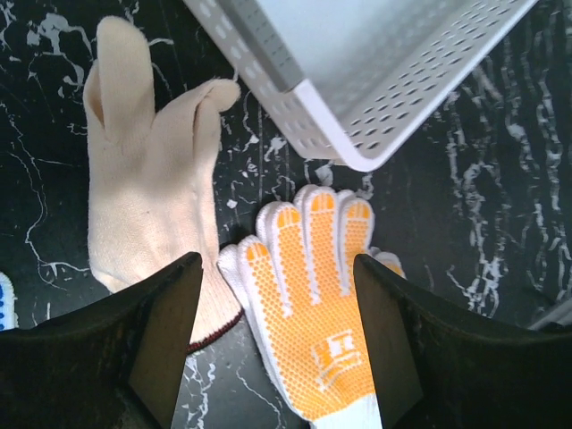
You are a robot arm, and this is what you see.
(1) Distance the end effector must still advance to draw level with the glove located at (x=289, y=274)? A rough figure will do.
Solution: 5 cm in the pointing direction.
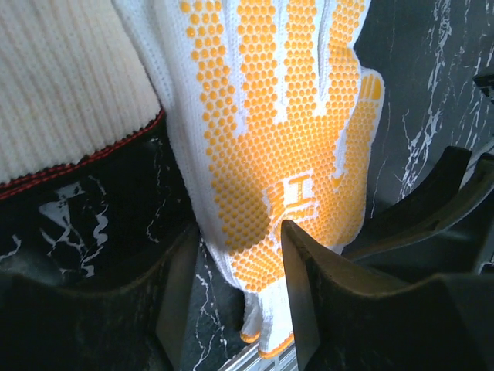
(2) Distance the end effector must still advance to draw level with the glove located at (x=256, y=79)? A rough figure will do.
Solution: 4 cm in the pointing direction.
